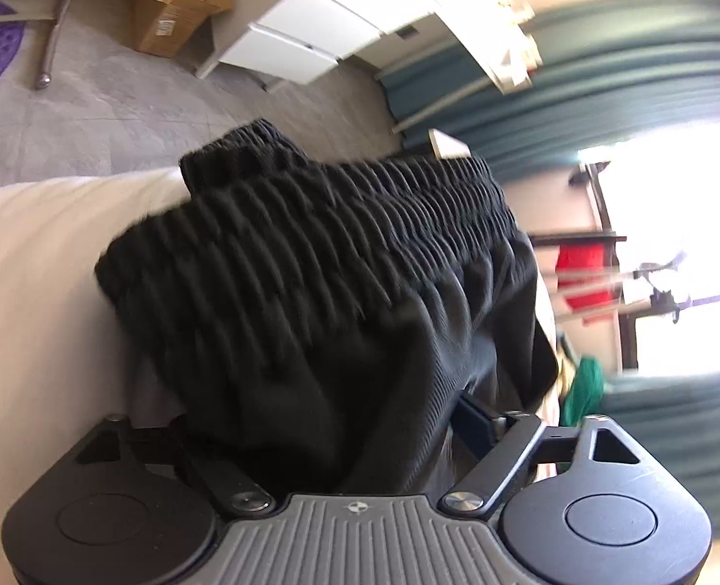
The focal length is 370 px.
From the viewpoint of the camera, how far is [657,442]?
4.327ft

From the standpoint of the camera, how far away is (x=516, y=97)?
4.847 feet

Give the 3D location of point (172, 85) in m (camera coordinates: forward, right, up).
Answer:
(0.805, -0.526, 0.591)

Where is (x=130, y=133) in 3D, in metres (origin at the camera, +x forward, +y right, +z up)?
(0.704, -0.562, 0.398)

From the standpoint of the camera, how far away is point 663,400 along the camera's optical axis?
128.4 centimetres

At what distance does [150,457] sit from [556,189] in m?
1.890

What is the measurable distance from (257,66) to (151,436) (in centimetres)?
110.5

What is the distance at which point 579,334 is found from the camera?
161.2 centimetres

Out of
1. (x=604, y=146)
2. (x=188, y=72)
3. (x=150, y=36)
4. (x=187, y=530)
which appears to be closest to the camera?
(x=187, y=530)

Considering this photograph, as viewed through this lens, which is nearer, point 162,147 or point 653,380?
point 162,147

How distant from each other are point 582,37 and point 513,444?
2004 mm

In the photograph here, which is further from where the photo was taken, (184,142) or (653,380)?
(653,380)

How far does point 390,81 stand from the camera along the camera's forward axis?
5.757 ft

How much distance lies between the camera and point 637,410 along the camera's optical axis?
4.537 ft

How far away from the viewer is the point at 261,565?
4.2 centimetres

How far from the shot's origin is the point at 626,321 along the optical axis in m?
1.530

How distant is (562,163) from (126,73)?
176.5 centimetres

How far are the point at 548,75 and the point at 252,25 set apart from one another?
55.26 inches

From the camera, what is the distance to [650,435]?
1339mm

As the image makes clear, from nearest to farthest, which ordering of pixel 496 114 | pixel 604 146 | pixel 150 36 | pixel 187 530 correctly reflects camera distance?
pixel 187 530
pixel 150 36
pixel 604 146
pixel 496 114

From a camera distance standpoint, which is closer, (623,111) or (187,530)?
(187,530)

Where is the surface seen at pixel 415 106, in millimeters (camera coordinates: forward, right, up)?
(1723, 291, 981)

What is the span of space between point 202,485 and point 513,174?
71.93 inches
